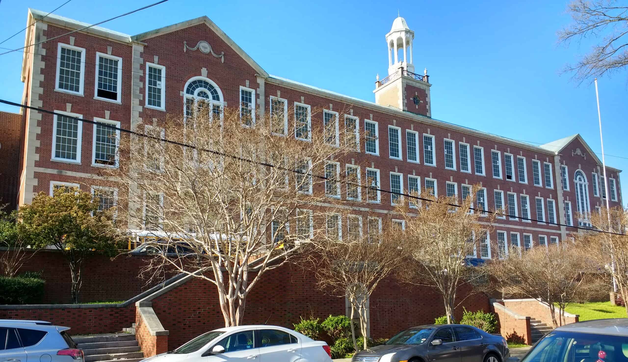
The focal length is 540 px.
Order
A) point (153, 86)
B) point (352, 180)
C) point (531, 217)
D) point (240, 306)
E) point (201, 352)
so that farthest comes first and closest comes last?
point (531, 217)
point (153, 86)
point (352, 180)
point (240, 306)
point (201, 352)

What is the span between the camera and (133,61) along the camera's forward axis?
2884 centimetres

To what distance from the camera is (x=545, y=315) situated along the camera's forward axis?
27.8 metres

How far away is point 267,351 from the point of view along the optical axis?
37.8 ft

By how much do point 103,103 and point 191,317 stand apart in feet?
46.1

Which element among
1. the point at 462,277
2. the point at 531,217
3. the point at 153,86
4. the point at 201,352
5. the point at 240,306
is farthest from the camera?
the point at 531,217

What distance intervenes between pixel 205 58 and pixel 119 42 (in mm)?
4803

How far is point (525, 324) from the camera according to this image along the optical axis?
25250 mm

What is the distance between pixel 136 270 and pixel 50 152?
24.4 feet

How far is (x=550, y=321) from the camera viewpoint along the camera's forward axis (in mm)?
27688

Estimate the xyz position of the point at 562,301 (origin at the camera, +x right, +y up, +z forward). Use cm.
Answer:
(1177, -570, 2572)

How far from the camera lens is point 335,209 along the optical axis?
1964 cm

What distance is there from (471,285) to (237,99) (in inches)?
652

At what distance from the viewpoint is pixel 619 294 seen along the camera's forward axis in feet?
114

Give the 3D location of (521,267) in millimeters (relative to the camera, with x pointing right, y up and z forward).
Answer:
(10128, -4228, 26531)

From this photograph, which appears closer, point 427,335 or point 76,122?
point 427,335

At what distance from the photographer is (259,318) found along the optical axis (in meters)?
20.3

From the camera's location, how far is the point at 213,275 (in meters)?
19.9

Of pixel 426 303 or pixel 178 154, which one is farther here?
pixel 426 303

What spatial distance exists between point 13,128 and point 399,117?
1009 inches

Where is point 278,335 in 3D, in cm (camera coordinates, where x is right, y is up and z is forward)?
(-78, -343, 1206)

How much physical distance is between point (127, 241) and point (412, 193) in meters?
13.1

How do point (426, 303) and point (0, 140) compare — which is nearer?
point (426, 303)
